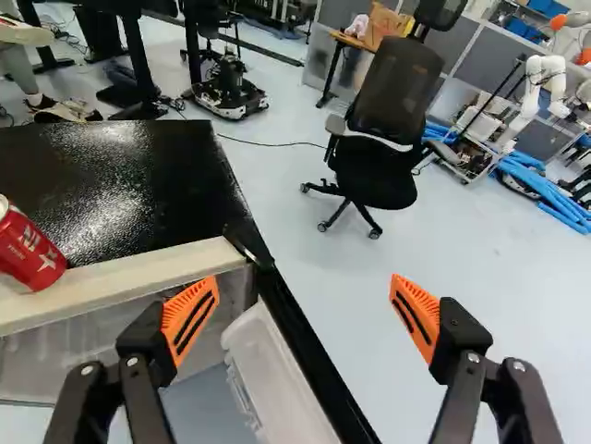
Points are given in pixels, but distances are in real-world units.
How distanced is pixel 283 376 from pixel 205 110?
2386 mm

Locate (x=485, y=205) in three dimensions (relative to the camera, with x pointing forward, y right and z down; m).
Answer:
(2.204, 1.821, -0.259)

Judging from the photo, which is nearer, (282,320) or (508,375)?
(508,375)

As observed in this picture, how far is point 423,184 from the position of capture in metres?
2.171

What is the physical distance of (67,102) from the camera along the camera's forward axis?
57.49 inches

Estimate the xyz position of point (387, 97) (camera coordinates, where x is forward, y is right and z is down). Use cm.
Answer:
(116.1, 43.8, -70.9)

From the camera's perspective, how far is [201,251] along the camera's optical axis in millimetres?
313

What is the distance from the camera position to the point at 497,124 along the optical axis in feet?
6.613

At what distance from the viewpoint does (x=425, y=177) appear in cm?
227.5

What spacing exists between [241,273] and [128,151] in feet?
0.996

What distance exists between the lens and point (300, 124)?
7.656ft

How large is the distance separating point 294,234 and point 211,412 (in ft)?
3.049

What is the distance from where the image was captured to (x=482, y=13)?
85.22 inches

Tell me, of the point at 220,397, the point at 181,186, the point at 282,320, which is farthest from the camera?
the point at 220,397

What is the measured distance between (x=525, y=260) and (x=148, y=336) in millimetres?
2581

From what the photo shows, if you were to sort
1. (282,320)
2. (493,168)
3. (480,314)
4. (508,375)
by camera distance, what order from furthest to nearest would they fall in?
(493,168) → (480,314) → (282,320) → (508,375)

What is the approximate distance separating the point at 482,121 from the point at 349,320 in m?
2.301

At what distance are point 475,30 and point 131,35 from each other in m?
3.171

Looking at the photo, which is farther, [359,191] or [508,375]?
[359,191]

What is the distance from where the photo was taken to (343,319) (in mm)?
1142

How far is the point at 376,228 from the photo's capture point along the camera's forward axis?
151.4cm

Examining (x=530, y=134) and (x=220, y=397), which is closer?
(x=220, y=397)

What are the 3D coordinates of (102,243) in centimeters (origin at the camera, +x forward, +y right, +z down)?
(28.4, -26.4, 1.6)
